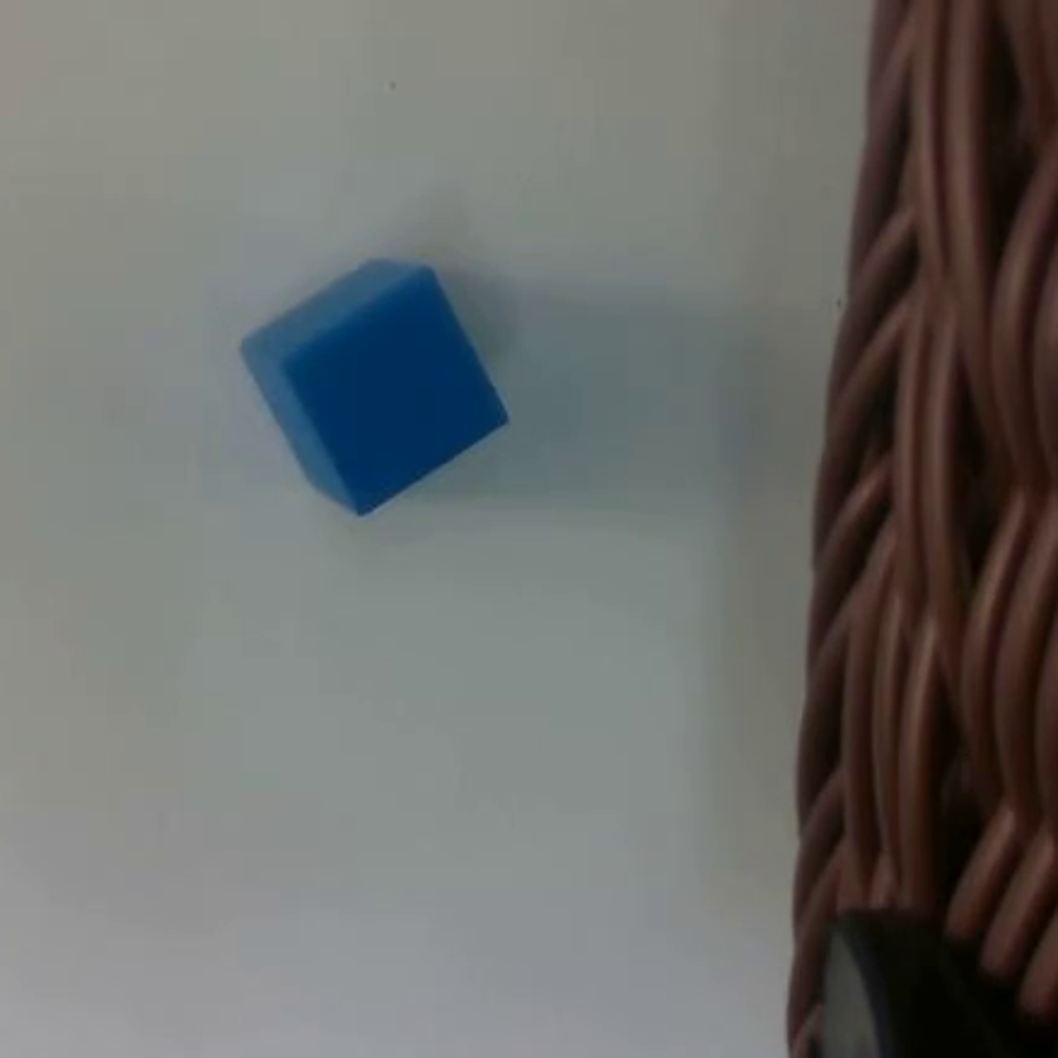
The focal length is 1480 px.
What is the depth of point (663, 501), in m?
0.288
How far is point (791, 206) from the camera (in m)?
0.283
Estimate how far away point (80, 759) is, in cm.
26.2
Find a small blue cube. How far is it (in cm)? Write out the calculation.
Location: (370, 387)
Endpoints: (321, 291), (428, 475)
Size in pixels = sqrt((428 - 321)^2 + (475 - 291)^2) = 213 px
True size ≈ 3.6 cm
Distance = focal length * true size / size in pixels = 1480 * 3.6 / 213 = 25.0 cm
